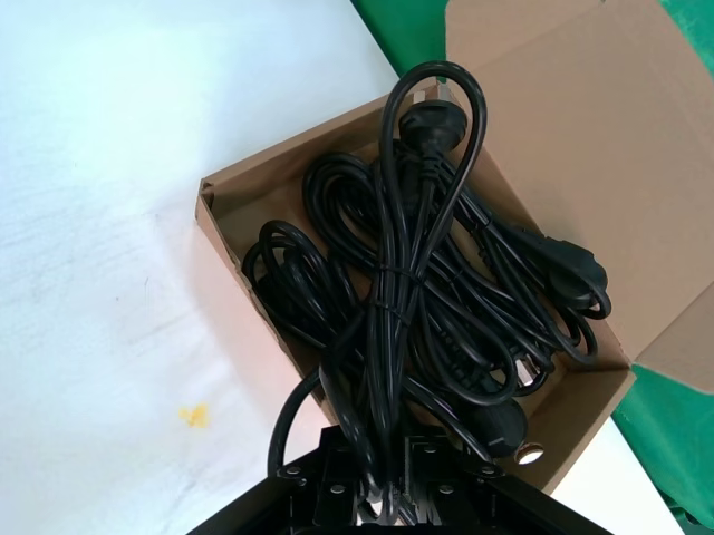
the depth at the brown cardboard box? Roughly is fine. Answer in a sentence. Along the camera's viewing axis, the brown cardboard box is 32 cm out.
